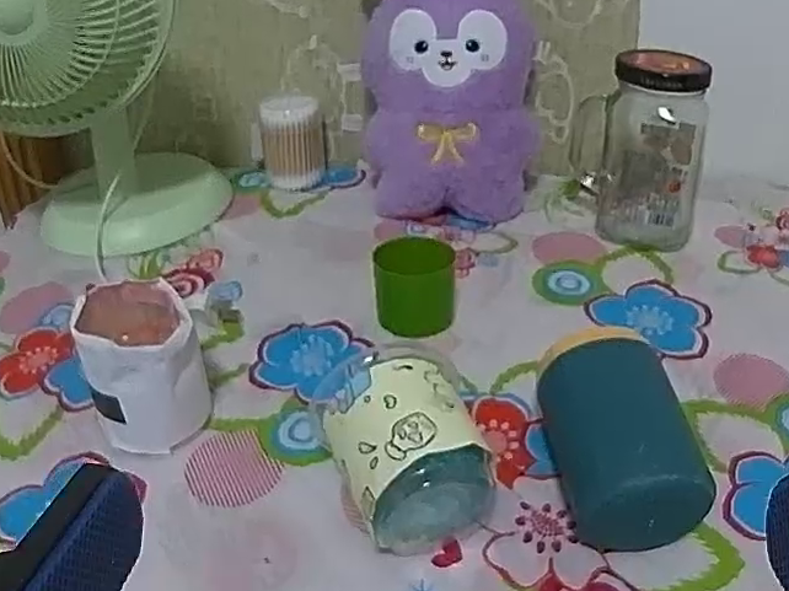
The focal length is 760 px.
What's bigger in reality, the green cup or the purple plush? the purple plush
Relative to the photo, should the green cup be pushed down or up so it arrives at the purple plush? up
